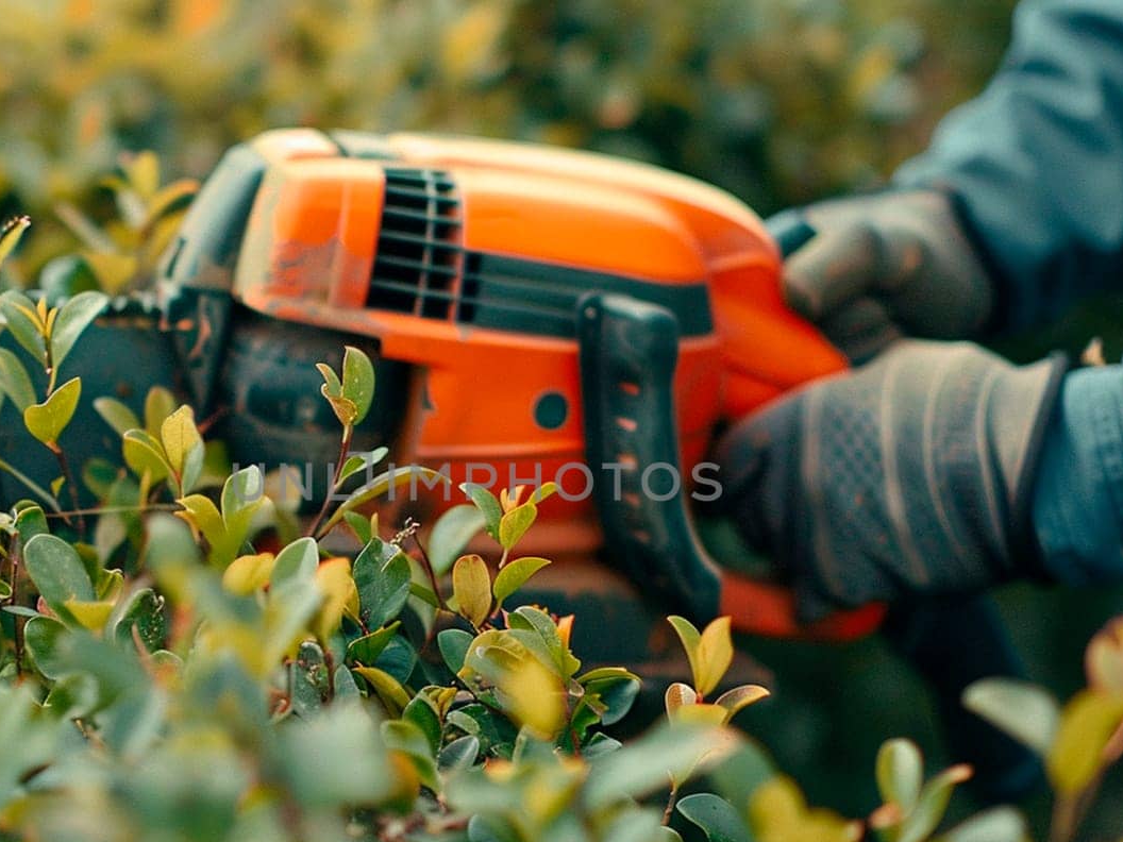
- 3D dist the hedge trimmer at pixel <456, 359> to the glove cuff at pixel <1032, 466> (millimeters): 265
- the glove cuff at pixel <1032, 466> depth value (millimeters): 826
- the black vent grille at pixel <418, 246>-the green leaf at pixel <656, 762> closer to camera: green leaf
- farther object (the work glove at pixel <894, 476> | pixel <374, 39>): pixel <374, 39>
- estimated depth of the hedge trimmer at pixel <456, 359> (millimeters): 808
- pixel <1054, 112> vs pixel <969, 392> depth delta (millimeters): 178
